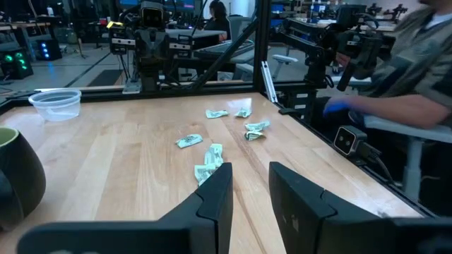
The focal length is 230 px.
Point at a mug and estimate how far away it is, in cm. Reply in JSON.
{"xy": [22, 176], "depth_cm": 25.7}
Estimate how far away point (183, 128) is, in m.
0.53
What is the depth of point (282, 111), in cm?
62.7
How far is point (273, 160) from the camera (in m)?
0.42
